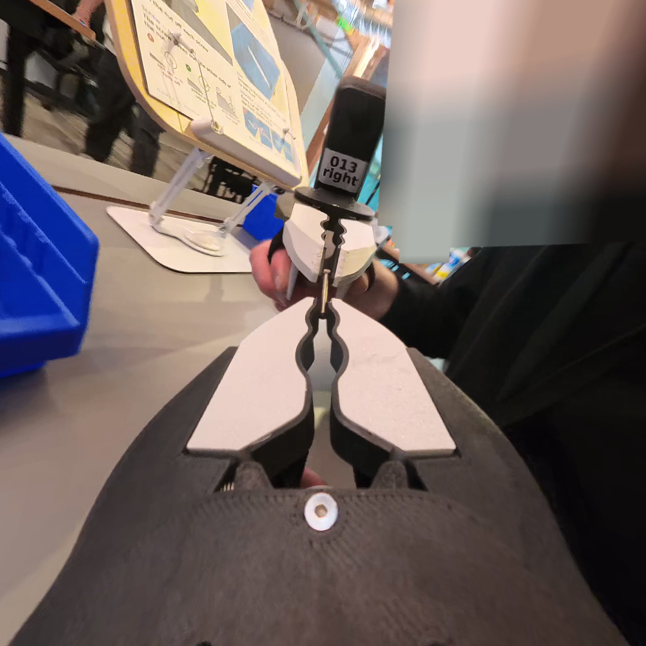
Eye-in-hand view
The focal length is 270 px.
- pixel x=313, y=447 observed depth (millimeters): 251
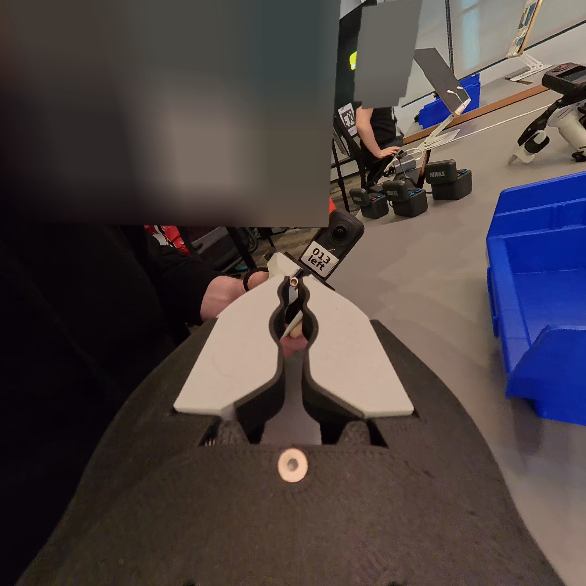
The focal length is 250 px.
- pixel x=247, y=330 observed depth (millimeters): 90
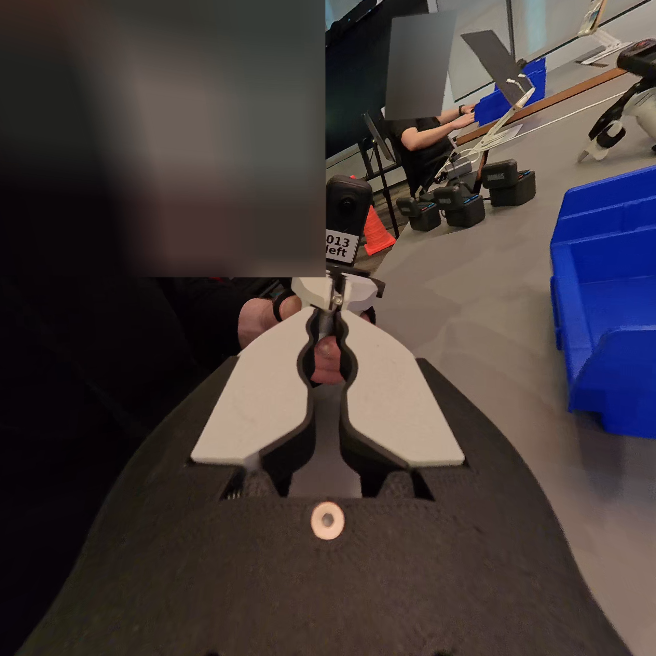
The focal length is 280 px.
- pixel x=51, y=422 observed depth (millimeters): 187
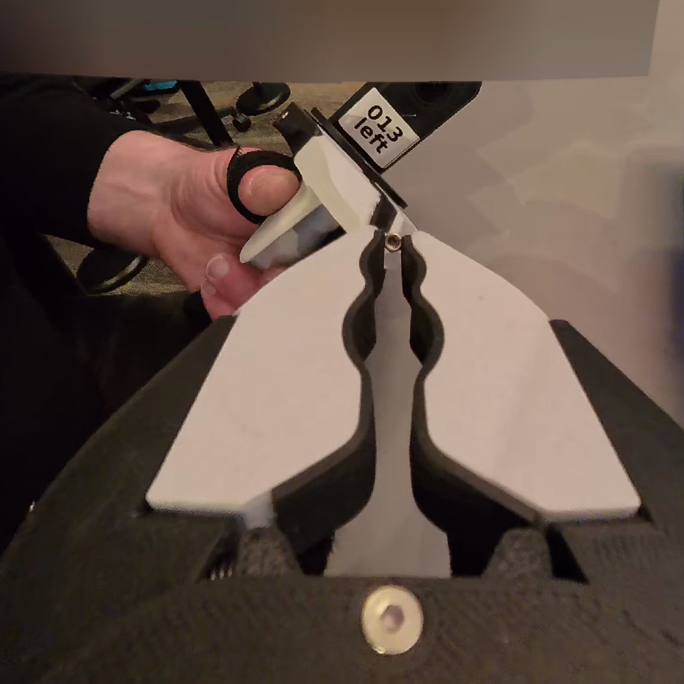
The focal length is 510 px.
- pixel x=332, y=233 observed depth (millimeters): 241
